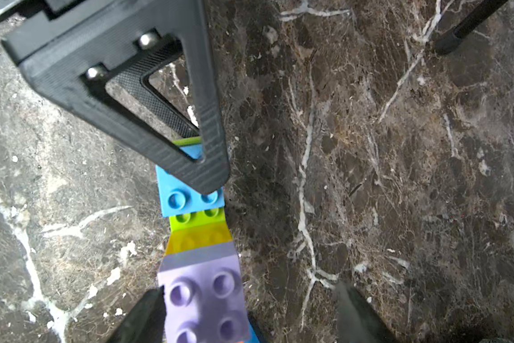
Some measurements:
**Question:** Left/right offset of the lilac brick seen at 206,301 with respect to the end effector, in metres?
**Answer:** left 0.016 metres

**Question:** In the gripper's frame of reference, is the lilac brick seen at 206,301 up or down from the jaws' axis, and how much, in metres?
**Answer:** down 0.022 metres

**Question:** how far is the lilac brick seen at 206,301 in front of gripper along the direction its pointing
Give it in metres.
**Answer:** 0.016 metres

